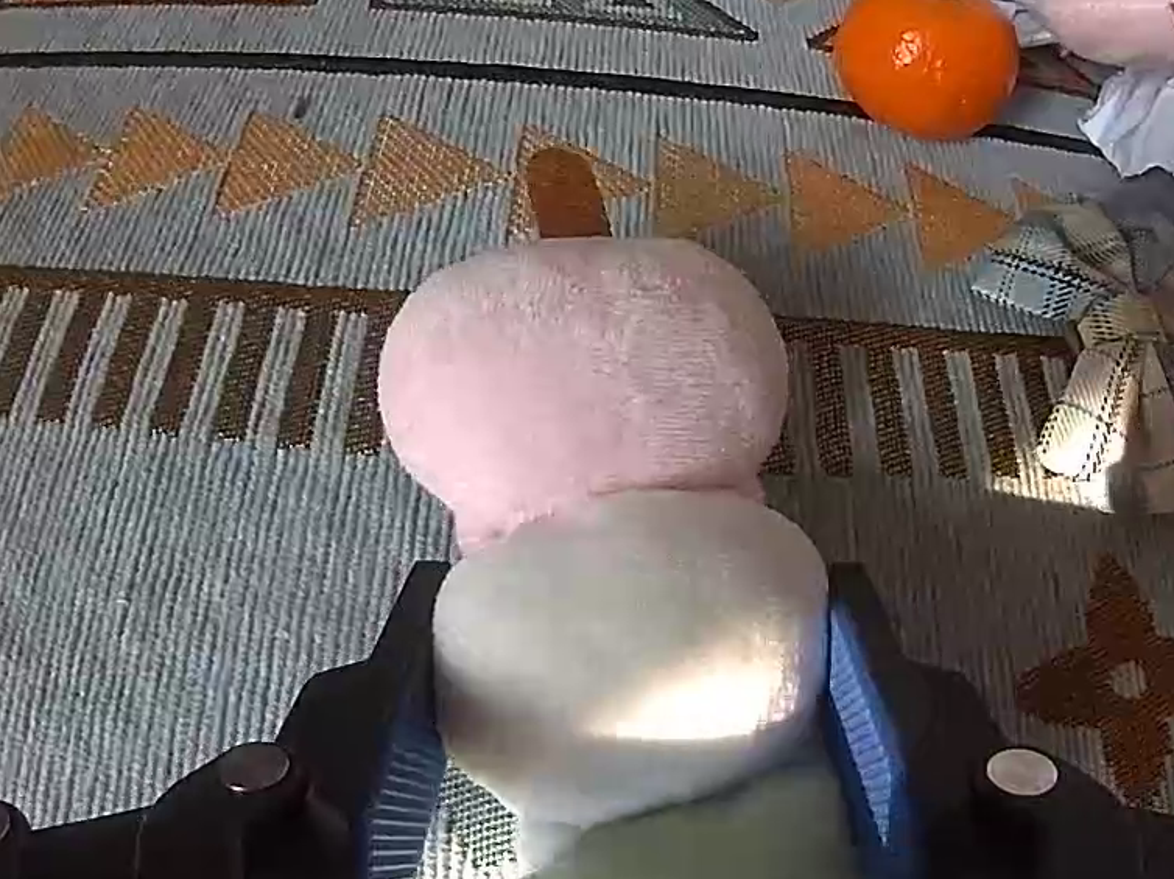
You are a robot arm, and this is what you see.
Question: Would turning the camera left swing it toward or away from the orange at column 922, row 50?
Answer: away from

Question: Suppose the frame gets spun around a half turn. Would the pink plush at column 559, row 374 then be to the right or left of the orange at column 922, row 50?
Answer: right

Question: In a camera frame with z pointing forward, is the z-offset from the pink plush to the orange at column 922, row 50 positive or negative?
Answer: positive

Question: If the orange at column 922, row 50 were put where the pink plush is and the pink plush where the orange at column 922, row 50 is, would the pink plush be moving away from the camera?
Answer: yes

